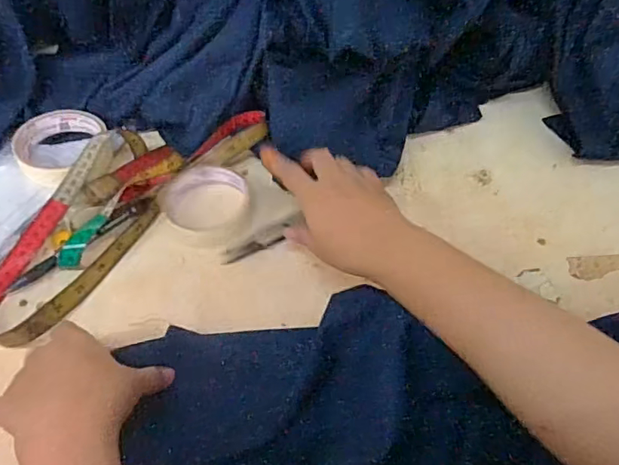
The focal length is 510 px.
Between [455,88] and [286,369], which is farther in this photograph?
[455,88]

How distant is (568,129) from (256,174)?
1.115 feet

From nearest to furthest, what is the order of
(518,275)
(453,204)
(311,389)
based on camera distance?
(311,389) → (518,275) → (453,204)

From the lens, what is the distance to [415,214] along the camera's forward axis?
498mm

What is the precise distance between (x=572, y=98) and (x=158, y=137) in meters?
0.449

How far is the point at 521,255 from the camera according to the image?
46.3 centimetres

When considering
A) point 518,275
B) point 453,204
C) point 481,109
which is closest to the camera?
point 518,275

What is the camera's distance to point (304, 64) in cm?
51.0

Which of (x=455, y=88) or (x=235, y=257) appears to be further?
(x=455, y=88)

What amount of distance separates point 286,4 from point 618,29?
345 mm

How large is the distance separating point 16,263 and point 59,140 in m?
0.162

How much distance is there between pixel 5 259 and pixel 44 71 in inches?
9.27

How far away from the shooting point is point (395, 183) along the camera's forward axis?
0.518 m

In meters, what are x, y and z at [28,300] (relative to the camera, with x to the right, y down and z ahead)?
(-0.240, 0.058, 0.451)

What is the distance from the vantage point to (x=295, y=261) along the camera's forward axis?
0.449 meters

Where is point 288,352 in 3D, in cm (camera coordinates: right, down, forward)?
(-1.5, 8.7, 37.1)

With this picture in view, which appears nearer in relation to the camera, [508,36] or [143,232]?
[143,232]

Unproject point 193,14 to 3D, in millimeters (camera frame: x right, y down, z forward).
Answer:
(-122, -230, 548)

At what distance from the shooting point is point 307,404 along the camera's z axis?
35.3cm

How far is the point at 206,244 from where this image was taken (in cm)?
47.5

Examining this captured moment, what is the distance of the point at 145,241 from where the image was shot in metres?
0.480

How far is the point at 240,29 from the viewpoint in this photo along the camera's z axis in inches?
21.07

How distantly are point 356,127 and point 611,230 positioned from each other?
264mm
